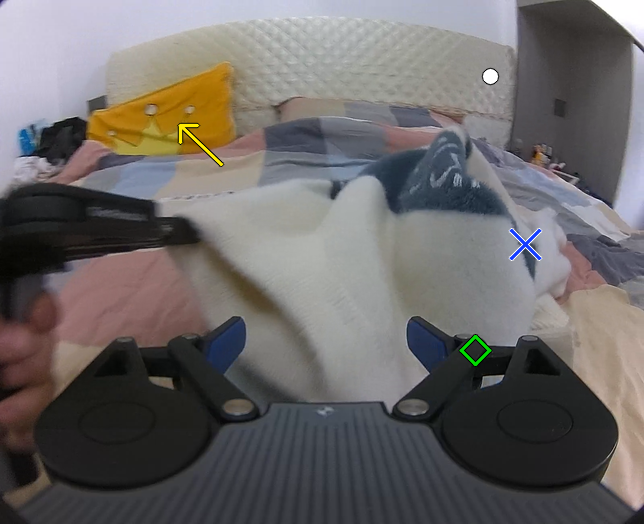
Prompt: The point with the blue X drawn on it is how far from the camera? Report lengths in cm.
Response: 22.8

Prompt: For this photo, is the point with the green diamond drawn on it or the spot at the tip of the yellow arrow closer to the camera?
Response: point with the green diamond drawn on it

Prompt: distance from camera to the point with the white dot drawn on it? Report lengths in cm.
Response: 97.3

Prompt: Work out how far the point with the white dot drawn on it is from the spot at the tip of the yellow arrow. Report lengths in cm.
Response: 123.3

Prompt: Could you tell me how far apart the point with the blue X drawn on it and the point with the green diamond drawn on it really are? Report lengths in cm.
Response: 20.2

